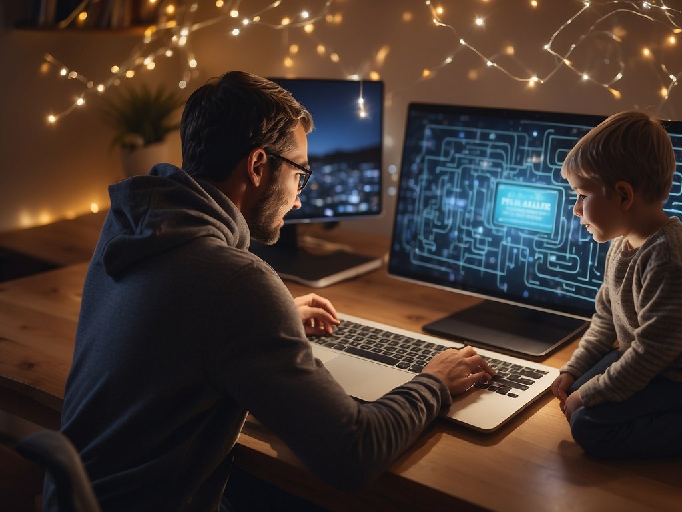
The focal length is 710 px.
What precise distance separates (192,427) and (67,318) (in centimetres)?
65

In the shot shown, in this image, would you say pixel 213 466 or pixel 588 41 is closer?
pixel 213 466

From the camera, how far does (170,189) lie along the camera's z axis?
1041 mm

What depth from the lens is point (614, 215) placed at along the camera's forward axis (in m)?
1.07

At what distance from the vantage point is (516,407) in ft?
3.66

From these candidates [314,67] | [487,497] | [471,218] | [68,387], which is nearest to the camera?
[487,497]

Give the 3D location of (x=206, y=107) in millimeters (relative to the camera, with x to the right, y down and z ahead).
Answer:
(-210, -234, 1131)

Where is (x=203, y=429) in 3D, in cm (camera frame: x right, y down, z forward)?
(-20, 25, 104)

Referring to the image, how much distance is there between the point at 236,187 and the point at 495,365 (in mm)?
544

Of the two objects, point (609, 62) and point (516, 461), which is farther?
point (609, 62)

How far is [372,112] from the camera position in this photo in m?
1.80

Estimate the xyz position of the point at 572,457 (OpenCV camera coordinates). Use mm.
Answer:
(330, 288, 1008)

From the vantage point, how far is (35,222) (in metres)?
2.42

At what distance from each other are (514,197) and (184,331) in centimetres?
78

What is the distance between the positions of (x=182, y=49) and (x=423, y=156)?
1349 mm

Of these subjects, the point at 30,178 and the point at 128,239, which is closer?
the point at 128,239

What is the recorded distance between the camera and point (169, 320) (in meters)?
0.96

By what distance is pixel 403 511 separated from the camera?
3.19 feet

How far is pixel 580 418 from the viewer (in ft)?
3.33

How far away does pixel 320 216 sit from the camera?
1807 millimetres

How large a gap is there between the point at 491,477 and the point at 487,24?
48.4 inches

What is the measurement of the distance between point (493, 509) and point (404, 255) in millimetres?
796

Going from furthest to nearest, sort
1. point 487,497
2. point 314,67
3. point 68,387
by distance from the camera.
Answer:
point 314,67
point 68,387
point 487,497
